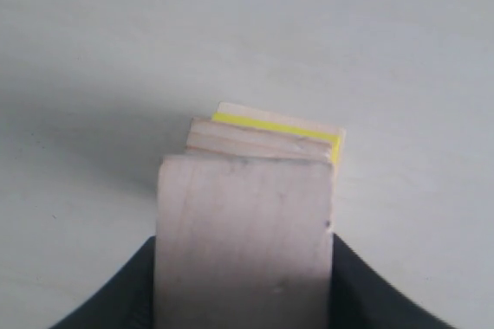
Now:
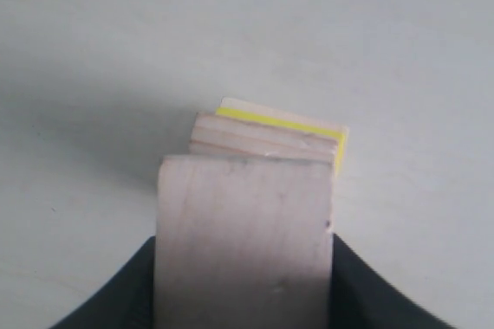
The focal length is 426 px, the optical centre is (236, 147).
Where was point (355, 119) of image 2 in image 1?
[352, 120]
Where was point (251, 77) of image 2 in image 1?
[248, 81]
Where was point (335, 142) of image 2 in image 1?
[329, 145]
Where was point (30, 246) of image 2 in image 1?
[31, 254]
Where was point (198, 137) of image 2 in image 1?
[193, 142]
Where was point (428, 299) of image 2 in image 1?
[429, 299]
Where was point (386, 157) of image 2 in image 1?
[383, 157]
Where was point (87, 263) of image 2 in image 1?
[88, 270]
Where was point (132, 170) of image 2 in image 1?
[131, 175]
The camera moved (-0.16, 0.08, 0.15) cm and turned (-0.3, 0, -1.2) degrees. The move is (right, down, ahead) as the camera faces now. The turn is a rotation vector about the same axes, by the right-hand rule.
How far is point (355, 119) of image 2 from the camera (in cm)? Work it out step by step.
Match in image 1: (352, 120)
Lens distortion: small
With the camera's turn undone = (352, 120) rotated by (0.3, 0, 1.2) degrees = (353, 120)
Shift in x = 353 - 355 = -2 px, too small to triangulate
Depth by eye ≈ 33.1 cm
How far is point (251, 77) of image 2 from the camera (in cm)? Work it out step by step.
Match in image 1: (248, 81)
Lens distortion: small
With the camera's turn undone = (248, 81) rotated by (0.3, 0, 1.2) degrees = (249, 79)
Shift in x = 249 - 251 = -2 px, too small to triangulate
Depth by eye ≈ 34.1 cm
